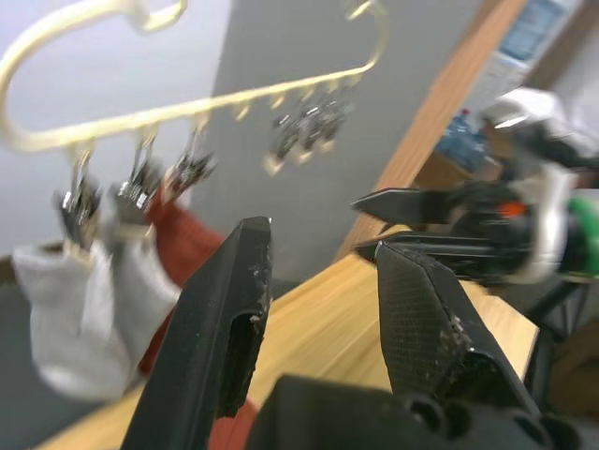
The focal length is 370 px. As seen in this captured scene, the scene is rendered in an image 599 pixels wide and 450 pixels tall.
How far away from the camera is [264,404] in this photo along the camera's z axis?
5.2 cm

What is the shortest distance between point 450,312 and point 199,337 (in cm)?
4.5

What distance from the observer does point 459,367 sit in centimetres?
6.2

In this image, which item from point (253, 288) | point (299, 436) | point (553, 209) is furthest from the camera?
point (553, 209)

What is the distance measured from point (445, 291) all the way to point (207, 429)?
0.165 ft

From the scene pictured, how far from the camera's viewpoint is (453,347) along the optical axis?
6.3 centimetres

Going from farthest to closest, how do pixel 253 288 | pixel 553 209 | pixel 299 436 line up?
pixel 553 209, pixel 253 288, pixel 299 436

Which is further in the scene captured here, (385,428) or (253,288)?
(253,288)

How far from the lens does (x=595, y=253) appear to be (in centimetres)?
21.0

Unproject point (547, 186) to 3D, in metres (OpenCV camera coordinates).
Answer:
(0.143, -0.023, 0.210)

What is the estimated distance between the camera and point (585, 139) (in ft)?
0.655

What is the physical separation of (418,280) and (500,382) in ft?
0.080

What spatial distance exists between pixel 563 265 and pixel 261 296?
22.9cm

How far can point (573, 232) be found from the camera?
0.707ft

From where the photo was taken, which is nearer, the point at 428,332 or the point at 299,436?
the point at 299,436

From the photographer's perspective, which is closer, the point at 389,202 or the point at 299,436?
the point at 299,436

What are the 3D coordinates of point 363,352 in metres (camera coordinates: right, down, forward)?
(0.083, 0.161, 0.471)

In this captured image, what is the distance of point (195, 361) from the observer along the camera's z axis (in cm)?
5.5

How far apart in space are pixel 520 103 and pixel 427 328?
0.192 meters

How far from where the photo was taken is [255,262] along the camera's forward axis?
2.92 inches

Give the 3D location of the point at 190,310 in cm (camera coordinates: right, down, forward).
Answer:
(-1.9, 1.5, 6.5)

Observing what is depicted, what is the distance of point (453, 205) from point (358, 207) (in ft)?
0.211

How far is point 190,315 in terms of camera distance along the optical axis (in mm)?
64
